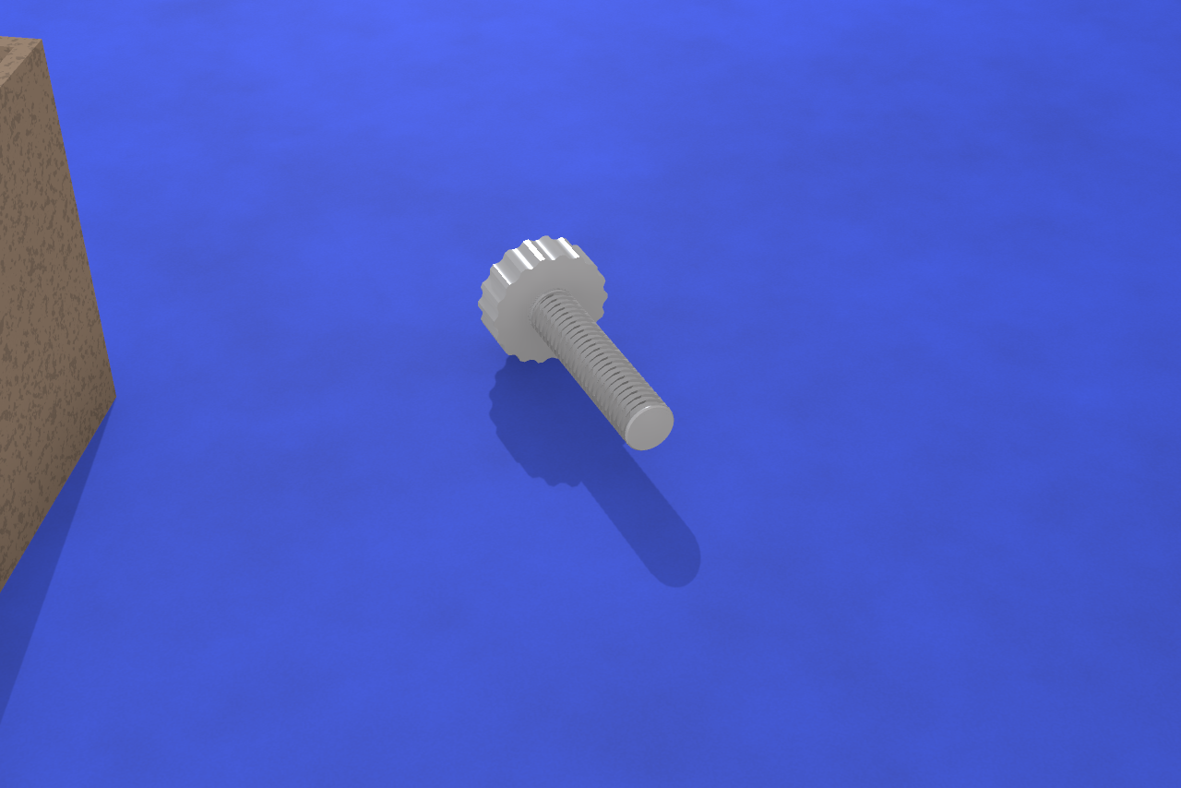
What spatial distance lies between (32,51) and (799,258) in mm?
259

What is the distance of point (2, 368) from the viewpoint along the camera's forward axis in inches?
18.97

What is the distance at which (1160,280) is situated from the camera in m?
0.61

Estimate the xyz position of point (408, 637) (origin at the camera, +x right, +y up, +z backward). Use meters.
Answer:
(-0.047, -0.063, -0.479)

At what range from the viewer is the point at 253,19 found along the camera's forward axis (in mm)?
762

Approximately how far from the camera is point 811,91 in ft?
2.33

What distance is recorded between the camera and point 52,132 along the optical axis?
0.50 m

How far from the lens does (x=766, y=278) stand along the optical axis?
0.61 m

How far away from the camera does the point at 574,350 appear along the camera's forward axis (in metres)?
0.54

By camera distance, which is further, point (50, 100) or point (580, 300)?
point (580, 300)

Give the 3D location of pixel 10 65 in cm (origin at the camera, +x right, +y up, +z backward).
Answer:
(-15.0, 8.5, -47.6)

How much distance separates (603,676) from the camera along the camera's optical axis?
467 millimetres

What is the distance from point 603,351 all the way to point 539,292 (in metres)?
0.04

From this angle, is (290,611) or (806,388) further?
(806,388)

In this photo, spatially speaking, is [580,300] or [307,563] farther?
[580,300]

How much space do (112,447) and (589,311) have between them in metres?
0.15

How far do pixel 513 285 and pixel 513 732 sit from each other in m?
0.15

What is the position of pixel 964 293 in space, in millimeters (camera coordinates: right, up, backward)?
(122, 33, -601)

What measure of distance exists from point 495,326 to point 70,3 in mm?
325

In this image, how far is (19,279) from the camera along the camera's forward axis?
1.599 ft

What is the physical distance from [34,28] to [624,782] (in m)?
0.47
